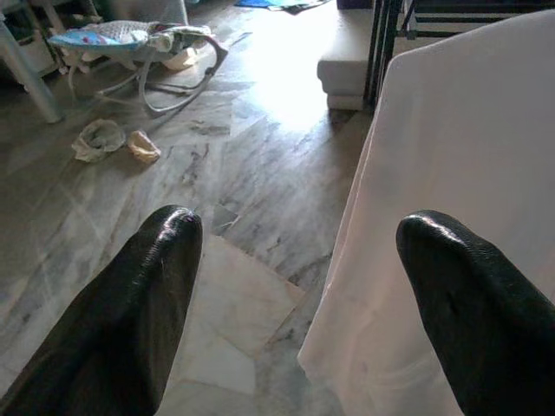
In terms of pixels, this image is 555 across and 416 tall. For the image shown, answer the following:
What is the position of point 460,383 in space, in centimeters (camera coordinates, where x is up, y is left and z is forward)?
(-3.8, -3.9, 7.5)

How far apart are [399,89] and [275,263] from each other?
72.9 centimetres

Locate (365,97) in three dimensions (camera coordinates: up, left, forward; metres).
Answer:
(0.403, -0.313, 1.299)

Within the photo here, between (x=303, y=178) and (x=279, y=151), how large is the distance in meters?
0.170

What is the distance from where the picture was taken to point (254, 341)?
80.5cm

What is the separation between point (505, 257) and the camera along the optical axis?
72 millimetres

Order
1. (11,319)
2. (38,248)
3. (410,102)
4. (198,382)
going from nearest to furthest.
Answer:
1. (410,102)
2. (198,382)
3. (11,319)
4. (38,248)

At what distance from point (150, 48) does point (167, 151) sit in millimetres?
426

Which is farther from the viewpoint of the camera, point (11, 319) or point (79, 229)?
point (79, 229)

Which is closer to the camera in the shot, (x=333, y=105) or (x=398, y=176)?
(x=398, y=176)

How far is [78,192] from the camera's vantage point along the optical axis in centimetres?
119.1

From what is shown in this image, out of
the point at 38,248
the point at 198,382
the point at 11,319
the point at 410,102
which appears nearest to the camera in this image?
the point at 410,102

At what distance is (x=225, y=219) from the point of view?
1.045m

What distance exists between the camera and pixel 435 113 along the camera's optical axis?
23.0 centimetres

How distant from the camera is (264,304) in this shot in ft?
2.816

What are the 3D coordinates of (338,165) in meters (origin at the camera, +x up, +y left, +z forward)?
(0.138, -0.192, 1.168)

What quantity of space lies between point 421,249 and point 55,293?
3.526 ft

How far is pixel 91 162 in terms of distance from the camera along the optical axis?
129.7cm

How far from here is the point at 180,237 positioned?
0.082 meters

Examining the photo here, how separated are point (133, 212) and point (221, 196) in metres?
0.278

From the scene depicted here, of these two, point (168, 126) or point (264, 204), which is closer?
point (264, 204)

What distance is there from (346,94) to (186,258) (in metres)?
1.341

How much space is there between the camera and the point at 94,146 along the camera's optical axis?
1347 millimetres
